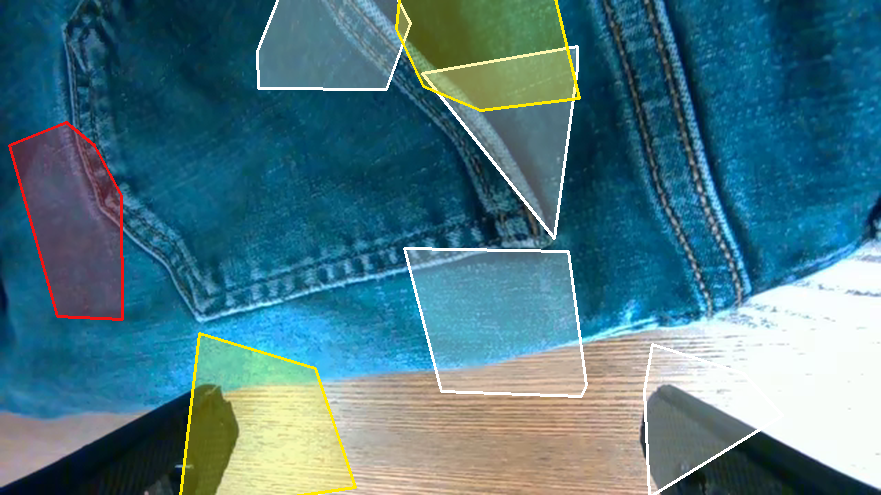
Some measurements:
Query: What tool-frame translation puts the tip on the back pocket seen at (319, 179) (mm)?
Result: I'd say 41 mm to the left, 28 mm up and 79 mm forward.
